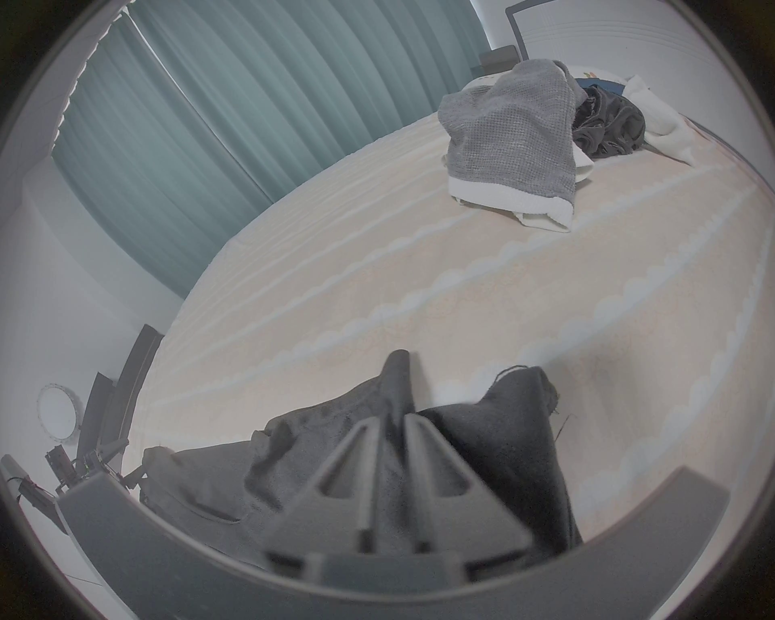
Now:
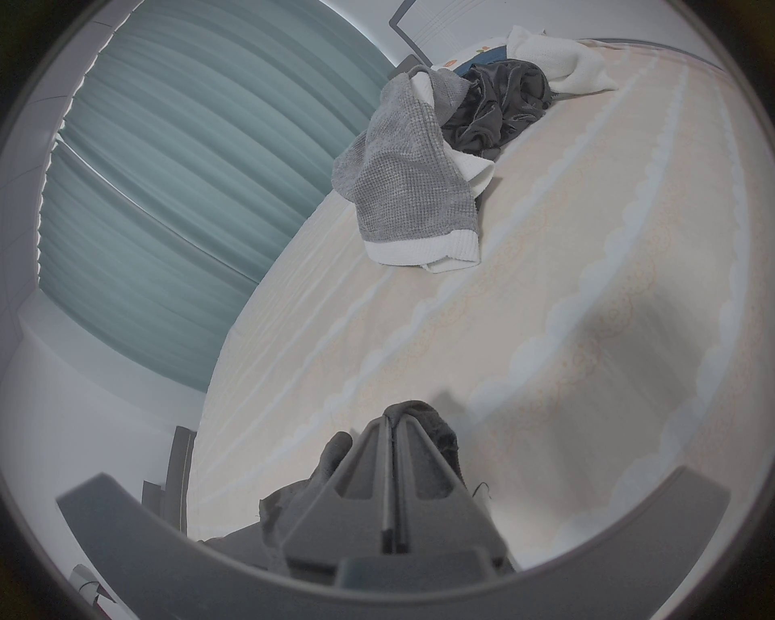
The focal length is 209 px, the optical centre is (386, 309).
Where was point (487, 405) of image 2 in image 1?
[576, 336]
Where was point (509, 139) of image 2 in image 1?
[599, 156]
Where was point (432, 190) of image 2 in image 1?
[547, 158]
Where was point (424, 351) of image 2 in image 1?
[514, 281]
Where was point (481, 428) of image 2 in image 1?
[570, 354]
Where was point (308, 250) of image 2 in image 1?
[354, 178]
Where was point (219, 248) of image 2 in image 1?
[247, 155]
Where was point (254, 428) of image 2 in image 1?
[251, 331]
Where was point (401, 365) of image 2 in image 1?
[487, 288]
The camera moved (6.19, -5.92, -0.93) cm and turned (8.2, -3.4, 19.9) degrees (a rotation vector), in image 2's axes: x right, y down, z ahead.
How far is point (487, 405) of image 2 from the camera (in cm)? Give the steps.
In image 1: (576, 336)
Lens distortion: too large to triangulate
Depth by eye ≈ 9.5 cm
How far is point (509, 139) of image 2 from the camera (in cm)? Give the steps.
In image 1: (599, 156)
Lens distortion: too large to triangulate
Depth by eye ≈ 18.4 cm
